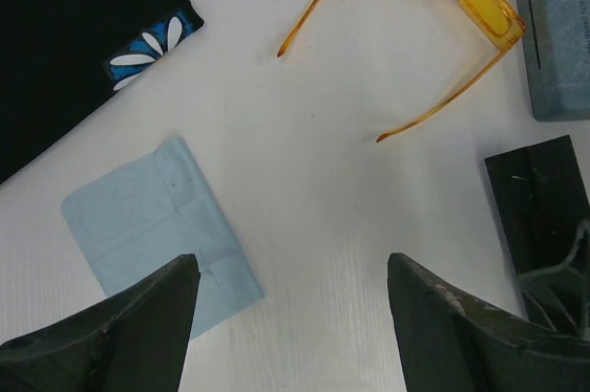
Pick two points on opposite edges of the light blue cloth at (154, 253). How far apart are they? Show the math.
Actual size ≈ 10.3 cm
Edges: (99, 283), (224, 216)
Apparent size = √((224 - 99)² + (283 - 216)²) = 142 px
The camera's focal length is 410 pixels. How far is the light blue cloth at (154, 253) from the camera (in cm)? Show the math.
Distance = focal length · actual size / apparent size = 410 · 10.3 / 142 = 29.7 cm
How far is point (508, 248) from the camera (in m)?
0.32
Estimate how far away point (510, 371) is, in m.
0.06
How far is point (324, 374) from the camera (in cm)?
31.4
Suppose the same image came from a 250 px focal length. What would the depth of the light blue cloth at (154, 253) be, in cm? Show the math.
Distance = focal length · actual size / apparent size = 250 · 10.3 / 142 = 18.1 cm
